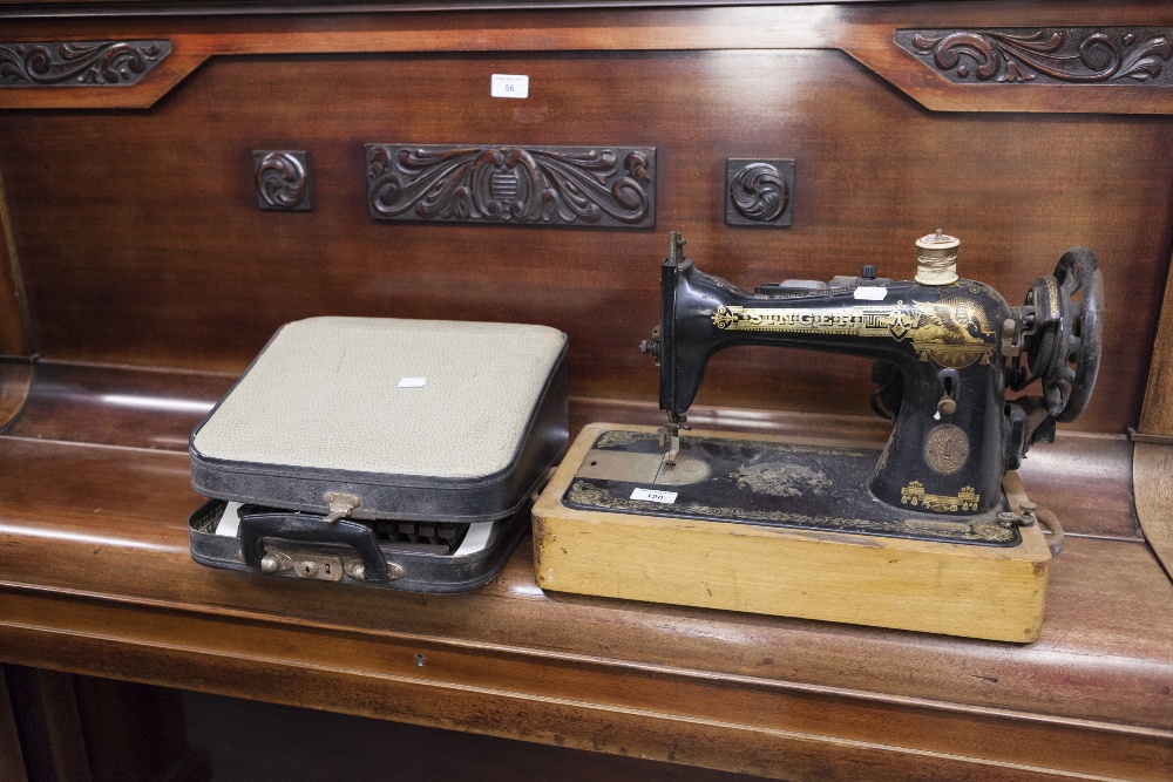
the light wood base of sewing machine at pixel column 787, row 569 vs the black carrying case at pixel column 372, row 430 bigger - The light wood base of sewing machine
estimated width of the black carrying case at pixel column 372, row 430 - 0.25 metres
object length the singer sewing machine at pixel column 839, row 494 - 0.48 metres
